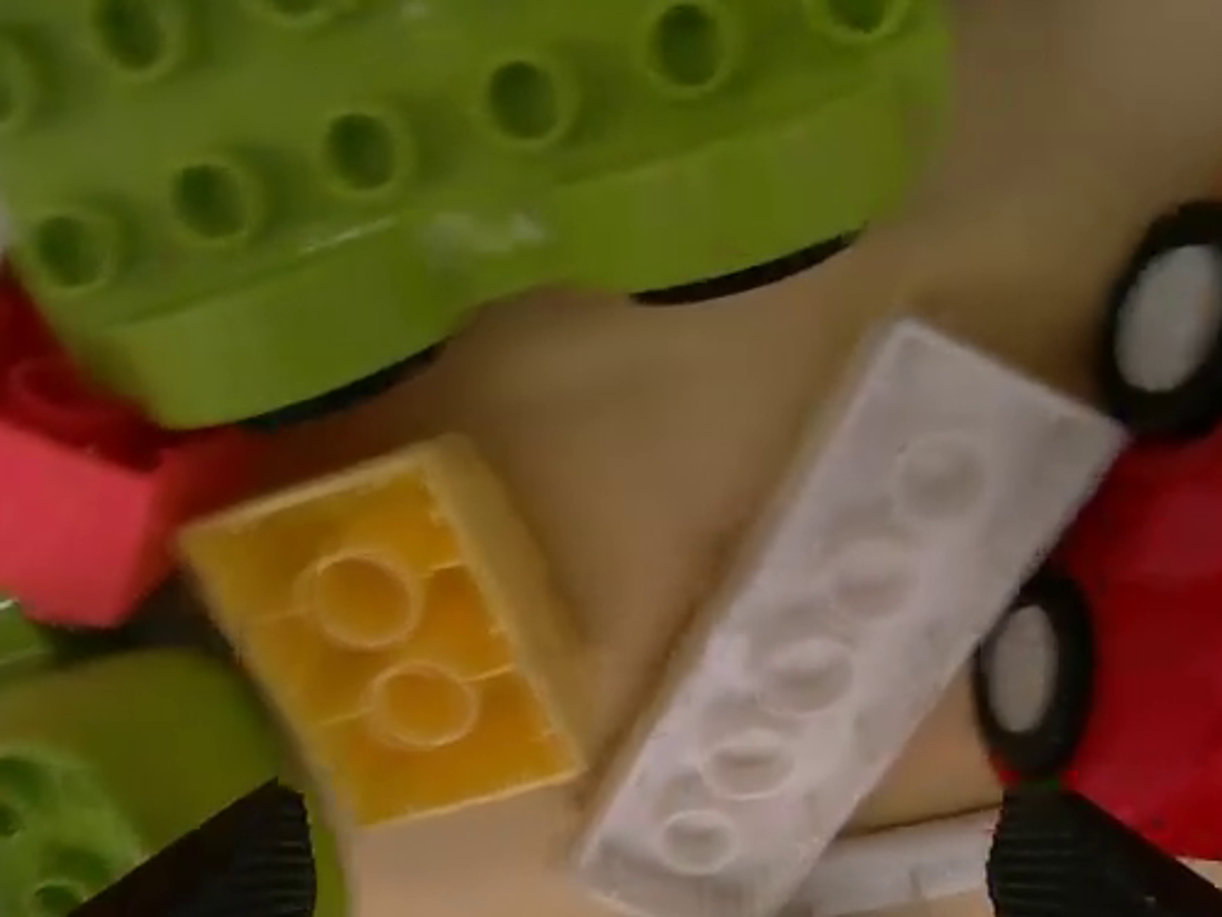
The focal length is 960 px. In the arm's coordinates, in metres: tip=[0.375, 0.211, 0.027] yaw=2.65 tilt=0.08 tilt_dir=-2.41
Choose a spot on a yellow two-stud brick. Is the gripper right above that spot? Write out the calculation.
Yellow two-stud brick: at (391, 627)
Spot straight below the gripper: (645, 594)
Offset right in the image ≈ -0.032 m
Offset up in the image ≈ 0.008 m (measured in the arm's xy plane; from this camera angle, the point appears below the landing spot)
Image right, in the arm's axes = (cos(yaw), sin(yaw)) = (cos(2.65), sin(2.65)) = (-0.882, 0.472)
Image up, in the arm's axes = (-sin(yaw), cos(yaw)) = (-0.472, -0.882)
Move = offset right × image right + offset up × image up = -0.032 × (-0.882, 0.472) + 0.008 × (-0.472, -0.882) = (0.024, -0.022) m
New position = tip + move = (0.375, 0.211) + (0.024, -0.022) = (0.399, 0.189) m
Length of the move = √(0.024² + (-0.022)²) = 0.033 m
Lined up (within 0.02 m)? 0.033 ≥ 0.02, so no
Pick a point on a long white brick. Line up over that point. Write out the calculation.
Long white brick: at (837, 627)
Spot straight below the gripper: (645, 594)
Offset right in the image ≈ 0.025 m
Offset up in the image ≈ 0.002 m
Image right, in the arm's axes = (cos(yaw), sin(yaw)) = (cos(2.65), sin(2.65)) = (-0.882, 0.472)
Image up, in the arm's axes = (-sin(yaw), cos(yaw)) = (-0.472, -0.882)
Move = offset right × image right + offset up × image up = 0.025 × (-0.882, 0.472) + 0.002 × (-0.472, -0.882) = (-0.023, 0.010) m
New position = tip + move = (0.375, 0.211) + (-0.023, 0.010) = (0.352, 0.221) m
Length of the move = √((-0.023)² + 0.010²) = 0.025 m
Lined up before moving (within 0.02 m)? 0.025 ≥ 0.02, so no
